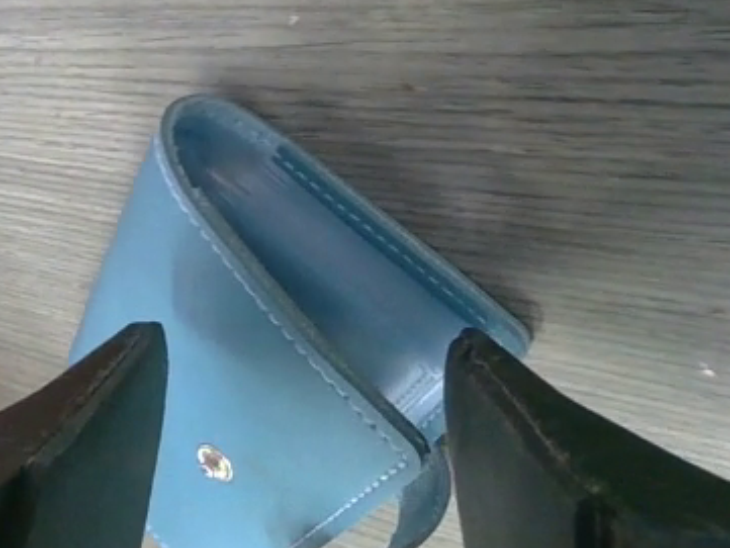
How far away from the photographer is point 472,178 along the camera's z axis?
0.468 ft

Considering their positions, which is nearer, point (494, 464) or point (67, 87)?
point (494, 464)

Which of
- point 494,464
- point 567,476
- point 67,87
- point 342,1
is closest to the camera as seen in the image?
point 567,476

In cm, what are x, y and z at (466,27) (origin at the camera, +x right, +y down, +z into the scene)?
(1.5, -3.6, 12.7)

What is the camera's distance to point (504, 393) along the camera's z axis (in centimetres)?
11.0

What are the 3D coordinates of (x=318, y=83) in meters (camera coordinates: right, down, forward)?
(-0.008, -0.032, 0.146)

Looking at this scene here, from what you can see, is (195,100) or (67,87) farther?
(67,87)

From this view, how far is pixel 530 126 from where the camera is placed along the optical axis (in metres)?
0.132

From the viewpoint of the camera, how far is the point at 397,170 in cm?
14.9

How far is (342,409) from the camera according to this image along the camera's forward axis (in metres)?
0.133

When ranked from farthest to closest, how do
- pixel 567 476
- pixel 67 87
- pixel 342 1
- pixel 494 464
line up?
pixel 67 87 > pixel 342 1 > pixel 494 464 > pixel 567 476

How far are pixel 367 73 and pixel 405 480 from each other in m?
0.064

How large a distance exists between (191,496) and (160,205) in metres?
0.064

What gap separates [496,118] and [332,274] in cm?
3.6

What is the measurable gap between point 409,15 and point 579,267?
0.049 meters

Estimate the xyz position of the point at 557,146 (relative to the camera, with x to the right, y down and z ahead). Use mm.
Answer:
(29, -19, 132)

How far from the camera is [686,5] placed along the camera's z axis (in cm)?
11.1

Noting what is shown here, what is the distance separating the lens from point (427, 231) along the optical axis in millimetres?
154

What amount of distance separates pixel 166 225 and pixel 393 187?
39 millimetres

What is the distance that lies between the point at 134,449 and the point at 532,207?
2.80 inches

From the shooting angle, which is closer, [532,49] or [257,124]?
[532,49]

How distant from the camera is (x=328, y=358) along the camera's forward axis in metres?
0.132

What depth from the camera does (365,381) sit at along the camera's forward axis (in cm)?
13.4
